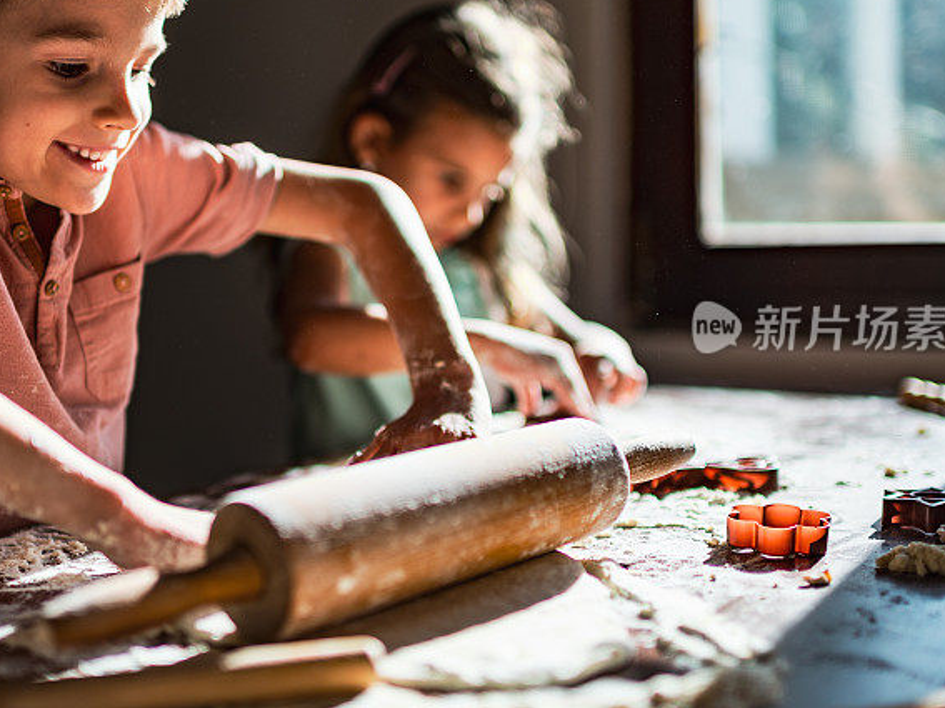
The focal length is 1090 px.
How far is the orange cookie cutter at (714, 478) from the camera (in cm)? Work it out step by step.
Edge pixels: (633, 488), (778, 482)
Physical size parallel to the image plane: about 13.5 cm
Apparent size = sqrt((778 - 633)^2 + (488 - 482)^2) = 145 px
Distance from the camera = focal length * physical size / apparent size = 1090 * 13.5 / 145 = 101.5 cm
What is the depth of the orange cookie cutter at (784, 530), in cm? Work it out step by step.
Edge pixels: (725, 530), (829, 530)
Physical size parallel to the image plane: about 7.7 cm
Apparent size = 829 - 725 = 104 px
Distance from the camera = focal length * physical size / apparent size = 1090 * 7.7 / 104 = 80.7 cm
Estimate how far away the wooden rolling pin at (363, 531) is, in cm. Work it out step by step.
Edge pixels: (54, 647), (681, 440)
Physical size parallel to the image plane: about 39.8 cm
Apparent size = sqrt((681 - 54)^2 + (647 - 440)^2) = 660 px
Distance from the camera = focal length * physical size / apparent size = 1090 * 39.8 / 660 = 65.7 cm
